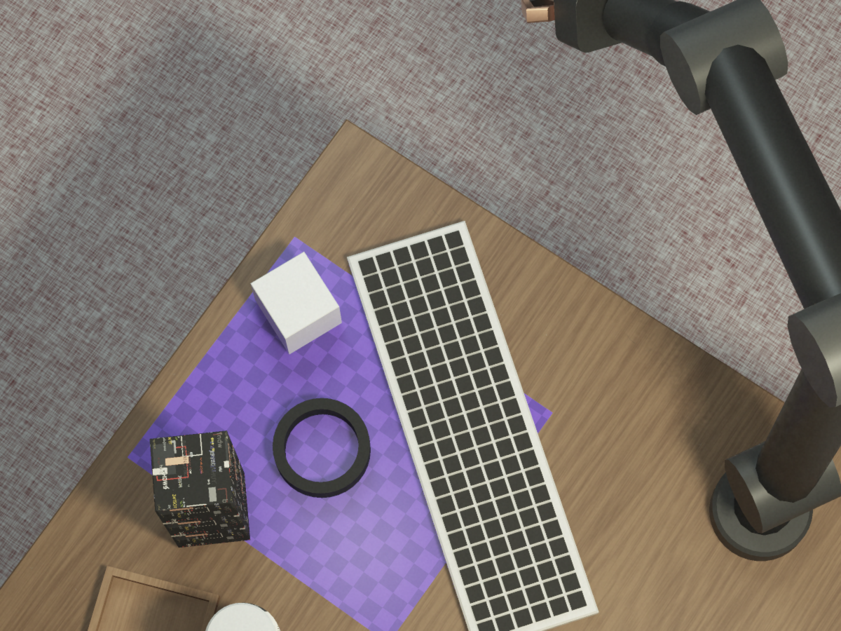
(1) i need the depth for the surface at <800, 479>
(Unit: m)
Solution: 2.1
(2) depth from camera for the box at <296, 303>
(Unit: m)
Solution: 2.3
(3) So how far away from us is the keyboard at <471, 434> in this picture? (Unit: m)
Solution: 2.4
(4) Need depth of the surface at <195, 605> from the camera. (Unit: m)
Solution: 2.3
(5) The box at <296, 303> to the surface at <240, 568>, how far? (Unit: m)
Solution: 0.3
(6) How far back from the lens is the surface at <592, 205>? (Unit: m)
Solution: 3.1
